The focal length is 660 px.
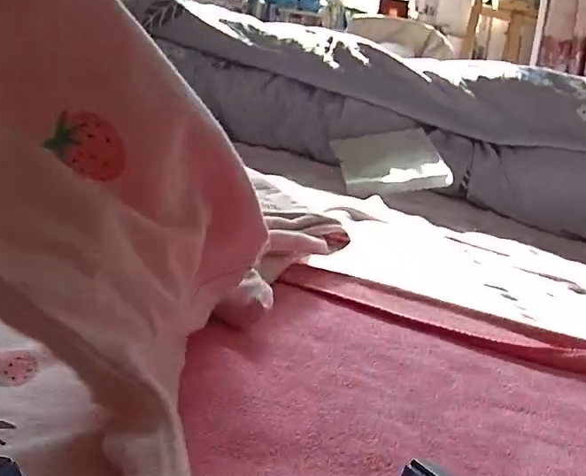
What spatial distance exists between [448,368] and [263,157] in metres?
0.60

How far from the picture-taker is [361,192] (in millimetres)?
826

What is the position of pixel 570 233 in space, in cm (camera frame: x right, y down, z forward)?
(39.9, -1.5, 89.5)

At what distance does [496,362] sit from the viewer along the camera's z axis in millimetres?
408

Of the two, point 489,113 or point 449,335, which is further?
point 489,113

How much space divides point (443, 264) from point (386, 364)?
0.880 ft

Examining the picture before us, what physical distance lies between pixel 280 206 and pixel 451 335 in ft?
0.57

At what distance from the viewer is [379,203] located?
790mm

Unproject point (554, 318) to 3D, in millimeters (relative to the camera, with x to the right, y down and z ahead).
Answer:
(230, 65, 546)

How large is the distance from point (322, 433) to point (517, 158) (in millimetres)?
756

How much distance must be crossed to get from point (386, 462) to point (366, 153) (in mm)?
663

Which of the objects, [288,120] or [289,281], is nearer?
[289,281]

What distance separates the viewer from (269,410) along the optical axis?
28.4 cm

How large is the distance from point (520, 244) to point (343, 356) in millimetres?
479

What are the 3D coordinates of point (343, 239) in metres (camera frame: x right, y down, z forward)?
(0.040, 0.001, 0.527)

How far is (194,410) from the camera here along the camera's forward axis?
27.0cm

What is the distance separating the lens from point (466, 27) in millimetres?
2357

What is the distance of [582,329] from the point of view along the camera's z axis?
531 millimetres

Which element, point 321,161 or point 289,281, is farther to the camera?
point 321,161

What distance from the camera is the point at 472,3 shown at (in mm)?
2403

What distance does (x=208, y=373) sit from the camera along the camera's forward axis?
0.30m
